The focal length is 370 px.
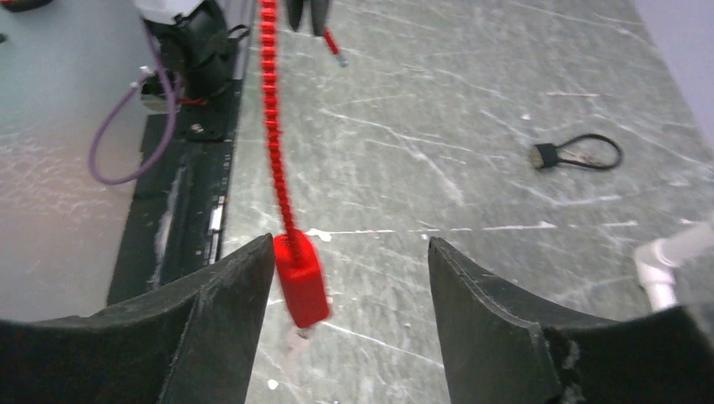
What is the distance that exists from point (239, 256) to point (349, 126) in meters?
0.441

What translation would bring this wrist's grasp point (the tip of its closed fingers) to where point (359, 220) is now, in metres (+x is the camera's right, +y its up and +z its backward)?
(0.000, -0.008, -0.327)

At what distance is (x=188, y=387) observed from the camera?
79 mm

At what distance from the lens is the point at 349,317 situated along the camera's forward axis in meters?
0.424

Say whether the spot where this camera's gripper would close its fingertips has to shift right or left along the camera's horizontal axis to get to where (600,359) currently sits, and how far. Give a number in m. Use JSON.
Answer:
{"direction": "right", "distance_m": 0.036}

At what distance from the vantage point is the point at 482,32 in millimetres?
636

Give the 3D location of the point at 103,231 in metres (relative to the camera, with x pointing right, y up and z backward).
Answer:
(-0.328, -0.040, -0.457)

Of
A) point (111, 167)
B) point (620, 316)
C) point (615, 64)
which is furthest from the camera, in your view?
point (615, 64)

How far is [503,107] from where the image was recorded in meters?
0.565

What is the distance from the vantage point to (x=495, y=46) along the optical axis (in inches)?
24.47

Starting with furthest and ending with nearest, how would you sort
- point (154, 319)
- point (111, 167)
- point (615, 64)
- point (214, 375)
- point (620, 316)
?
point (615, 64)
point (111, 167)
point (620, 316)
point (214, 375)
point (154, 319)

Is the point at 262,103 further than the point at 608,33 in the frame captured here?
No

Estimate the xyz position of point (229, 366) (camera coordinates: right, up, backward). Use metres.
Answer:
(-0.038, -0.047, -0.102)

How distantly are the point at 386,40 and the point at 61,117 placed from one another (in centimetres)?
51.4

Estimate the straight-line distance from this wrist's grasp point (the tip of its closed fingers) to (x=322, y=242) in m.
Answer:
0.318

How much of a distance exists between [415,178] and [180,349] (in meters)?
0.448

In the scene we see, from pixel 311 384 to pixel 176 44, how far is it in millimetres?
420

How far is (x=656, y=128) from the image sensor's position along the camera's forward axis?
55.7 cm

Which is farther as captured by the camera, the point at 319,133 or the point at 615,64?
the point at 615,64

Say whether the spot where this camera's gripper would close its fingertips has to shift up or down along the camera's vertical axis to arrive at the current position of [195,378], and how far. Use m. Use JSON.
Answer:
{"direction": "down", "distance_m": 0.022}

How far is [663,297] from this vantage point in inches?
16.52

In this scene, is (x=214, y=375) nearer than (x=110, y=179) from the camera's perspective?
Yes

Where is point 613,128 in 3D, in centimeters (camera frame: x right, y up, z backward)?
(38.3, 11.0, -55.5)

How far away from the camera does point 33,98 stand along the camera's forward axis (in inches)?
21.36

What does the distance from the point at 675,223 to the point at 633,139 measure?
0.138 metres

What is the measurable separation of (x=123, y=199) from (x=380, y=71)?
417mm

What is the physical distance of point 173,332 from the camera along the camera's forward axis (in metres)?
0.073
